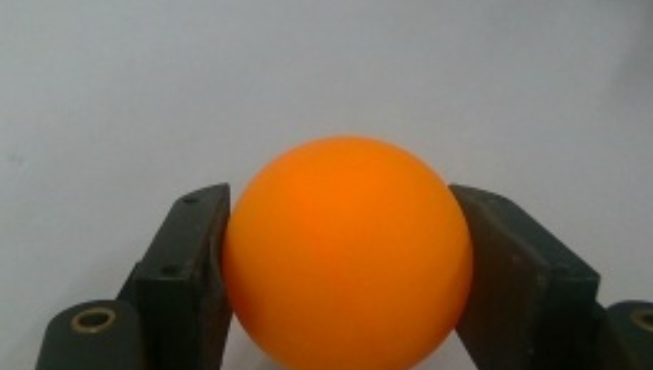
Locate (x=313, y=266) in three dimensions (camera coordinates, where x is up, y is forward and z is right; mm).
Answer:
(-12, 80, -2)

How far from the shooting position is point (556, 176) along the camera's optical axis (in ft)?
0.534

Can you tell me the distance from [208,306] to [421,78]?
12.2 centimetres

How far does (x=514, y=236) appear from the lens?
85mm

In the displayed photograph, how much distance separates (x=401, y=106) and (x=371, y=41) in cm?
2.9

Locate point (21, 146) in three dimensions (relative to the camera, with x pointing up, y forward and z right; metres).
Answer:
(0.011, 0.151, -0.088)

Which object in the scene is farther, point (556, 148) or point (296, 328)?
point (556, 148)

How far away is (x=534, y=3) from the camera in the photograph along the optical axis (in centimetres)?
20.6

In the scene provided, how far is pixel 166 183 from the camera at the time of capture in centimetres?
14.9

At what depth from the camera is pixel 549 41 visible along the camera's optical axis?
0.195 metres

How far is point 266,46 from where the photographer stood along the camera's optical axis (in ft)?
0.599

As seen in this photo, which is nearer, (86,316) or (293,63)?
(86,316)

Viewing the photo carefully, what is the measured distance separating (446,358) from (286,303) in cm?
6.3

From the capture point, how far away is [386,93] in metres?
0.175

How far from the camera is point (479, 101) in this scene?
0.580 feet

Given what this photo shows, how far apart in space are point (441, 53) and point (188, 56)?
8.3 centimetres

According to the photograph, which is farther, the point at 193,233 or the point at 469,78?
the point at 469,78

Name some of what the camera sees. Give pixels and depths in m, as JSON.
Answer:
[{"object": "orange ball", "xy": [349, 258], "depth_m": 0.080}]
